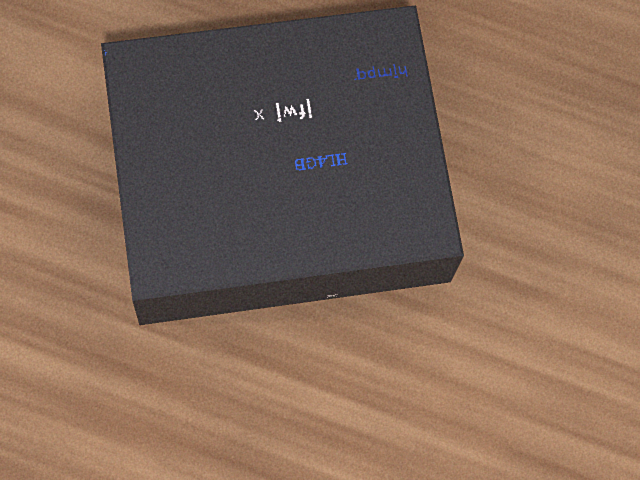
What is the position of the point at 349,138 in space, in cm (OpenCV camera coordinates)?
(0.8, -2.7, 38.5)

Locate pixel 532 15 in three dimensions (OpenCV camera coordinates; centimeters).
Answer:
(6.2, -6.6, 42.8)

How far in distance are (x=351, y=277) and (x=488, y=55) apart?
8.7 centimetres

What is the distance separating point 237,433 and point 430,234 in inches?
2.90

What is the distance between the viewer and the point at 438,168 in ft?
1.258

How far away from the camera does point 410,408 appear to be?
1.286ft

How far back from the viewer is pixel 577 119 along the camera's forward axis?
0.419 m

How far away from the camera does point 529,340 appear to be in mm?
399

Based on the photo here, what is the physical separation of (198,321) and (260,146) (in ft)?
0.169

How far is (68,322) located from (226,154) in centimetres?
6.4

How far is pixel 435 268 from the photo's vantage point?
385 millimetres

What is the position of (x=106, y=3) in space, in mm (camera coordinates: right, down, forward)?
(-62, -69, 423)

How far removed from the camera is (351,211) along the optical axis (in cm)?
37.9

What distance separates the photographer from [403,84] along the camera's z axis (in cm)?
39.0

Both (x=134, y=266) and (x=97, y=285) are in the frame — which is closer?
(x=134, y=266)

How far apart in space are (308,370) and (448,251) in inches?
2.02

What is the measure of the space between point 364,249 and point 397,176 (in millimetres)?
22

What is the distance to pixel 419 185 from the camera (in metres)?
0.382

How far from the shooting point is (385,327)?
0.398m
